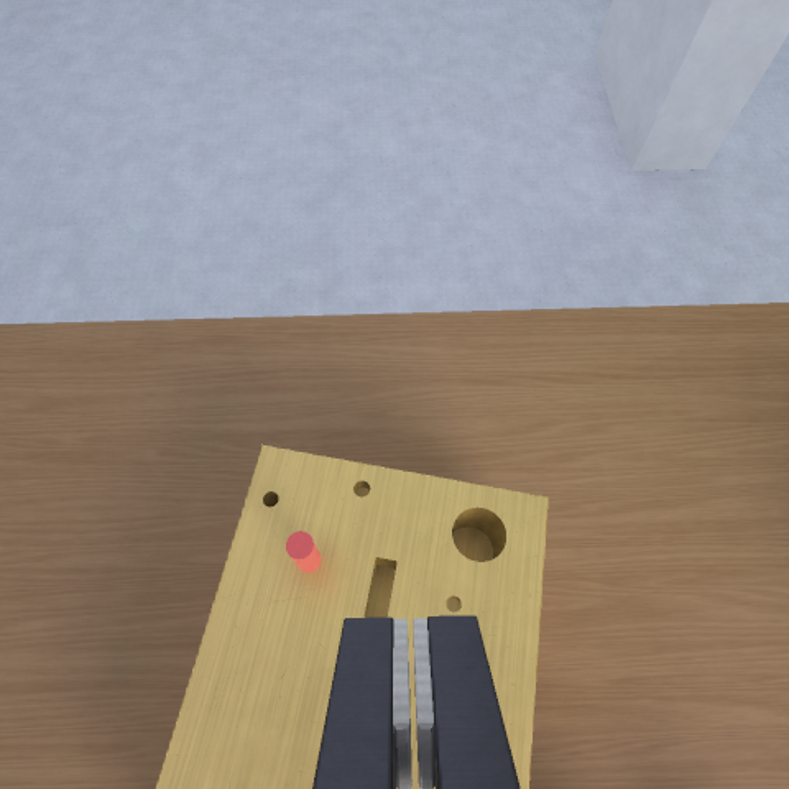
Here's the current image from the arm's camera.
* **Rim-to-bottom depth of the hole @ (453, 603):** 0.5 cm
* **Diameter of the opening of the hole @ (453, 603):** 0.6 cm
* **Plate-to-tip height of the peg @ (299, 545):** 2.5 cm
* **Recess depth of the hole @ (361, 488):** 0.9 cm
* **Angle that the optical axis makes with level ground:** 63°
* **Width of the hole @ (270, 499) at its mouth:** 0.6 cm
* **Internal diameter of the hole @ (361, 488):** 0.7 cm
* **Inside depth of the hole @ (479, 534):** 3.2 cm
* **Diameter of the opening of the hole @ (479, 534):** 2.1 cm
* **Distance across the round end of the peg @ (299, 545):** 1.0 cm
